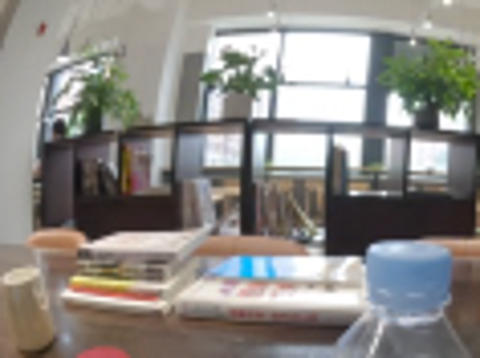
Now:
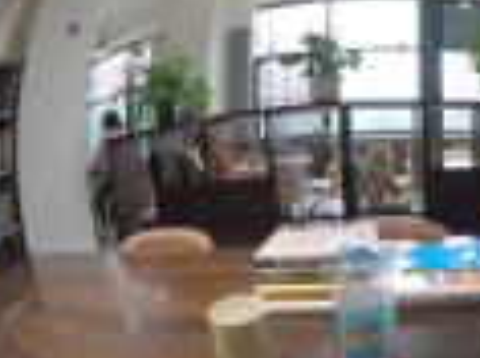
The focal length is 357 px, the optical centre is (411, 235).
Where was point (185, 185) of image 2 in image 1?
[100, 196]
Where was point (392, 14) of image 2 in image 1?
[343, 49]
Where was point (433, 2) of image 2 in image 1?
[384, 39]
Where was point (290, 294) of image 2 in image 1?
[96, 289]
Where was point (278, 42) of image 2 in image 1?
hidden
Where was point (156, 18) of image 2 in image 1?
[120, 32]
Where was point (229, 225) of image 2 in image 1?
hidden
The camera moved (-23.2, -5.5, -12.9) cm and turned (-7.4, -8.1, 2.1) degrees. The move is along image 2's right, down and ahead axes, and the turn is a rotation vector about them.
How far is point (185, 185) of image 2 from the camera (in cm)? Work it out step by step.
In image 1: (100, 196)
Lens distortion: too large to triangulate
Depth: about 156.6 cm
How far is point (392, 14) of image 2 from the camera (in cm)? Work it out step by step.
In image 1: (343, 49)
Lens distortion: too large to triangulate
Depth: about 542.1 cm
